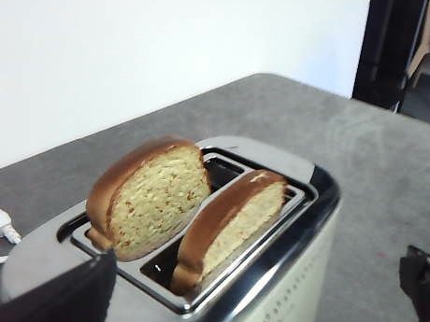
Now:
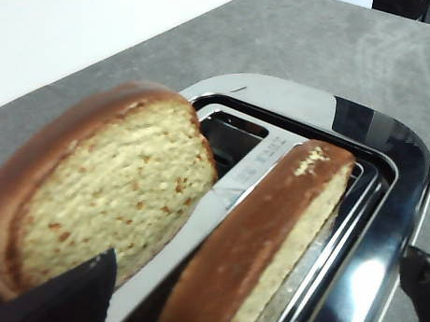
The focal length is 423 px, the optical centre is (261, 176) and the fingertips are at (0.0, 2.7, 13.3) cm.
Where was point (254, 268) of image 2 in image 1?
[227, 216]
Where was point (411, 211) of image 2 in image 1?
[321, 216]
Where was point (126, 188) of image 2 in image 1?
[162, 190]
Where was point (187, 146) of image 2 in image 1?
[196, 173]
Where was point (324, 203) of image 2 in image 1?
[267, 201]
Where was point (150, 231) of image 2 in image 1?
[171, 220]
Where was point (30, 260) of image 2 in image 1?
[115, 219]
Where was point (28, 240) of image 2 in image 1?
[116, 207]
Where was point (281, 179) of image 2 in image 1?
[243, 183]
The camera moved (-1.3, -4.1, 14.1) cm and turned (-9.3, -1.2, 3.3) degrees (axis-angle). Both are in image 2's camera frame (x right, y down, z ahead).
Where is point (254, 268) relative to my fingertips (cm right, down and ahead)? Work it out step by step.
Same point in image 1: (227, 216)
Lens distortion: small
Without the rotation = (227, 216) rotated by (9.3, 1.2, -3.3) degrees = (236, 149)
Parallax in y = 149 − 268 = -119 px
Pixels from centre = 149 − 176 = -27 px
Depth = (focal length × move down − pixels from centre × move ahead) ÷ parallax = (423 × (-4.1) − (-27) × 14.1) ÷ (-119) = (-1734.3 − (-380.7)) ÷ (-119) = -1353.6 ÷ (-119) = 11.4 cm
Right of the camera = (x − centre x) × depth ÷ focal length = (254 − 261) × 11.4 ÷ 423 = -0.2 cm
Down from the camera = (y − centre y) × depth ÷ focal length = (268 − 176) × 11.4 ÷ 423 = 2.5 cm
Offset = (right, down, depth) − fingertips = (-0.2, 2.5, 11.4) − (0.0, 2.7, 13.3) = (-0.2, -0.2, -1.9) cm
Would closing now pinch that exact spot? yes
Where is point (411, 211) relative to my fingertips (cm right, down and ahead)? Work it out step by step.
Same point in image 1: (321, 216)
Lens distortion: small
Without the rotation = (321, 216) rotated by (9.3, 1.2, -3.3) degrees = (330, 143)
Parallax in x = 330 − 411 = -81 px
Pixels from centre = 330 − 261 = 69 px
Depth = (focal length × move right − pixels from centre × move ahead) ÷ parallax = (423 × (-1.3) − 69 × 14.1) ÷ (-81) = (-549.9 − 972.9) ÷ (-81) = -1522.8 ÷ (-81) = 18.8 cm
Right of the camera = (x − centre x) × depth ÷ focal length = (411 − 261) × 18.8 ÷ 423 = 6.7 cm
Down from the camera = (y − centre y) × depth ÷ focal length = (211 − 176) × 18.8 ÷ 423 = 1.6 cm
Offset = (right, down, depth) − fingertips = (6.7, 1.6, 18.8) − (0.0, 2.7, 13.3) = (6.7, -1.1, 5.5) cm
Would closing now pinch that exact spot? no
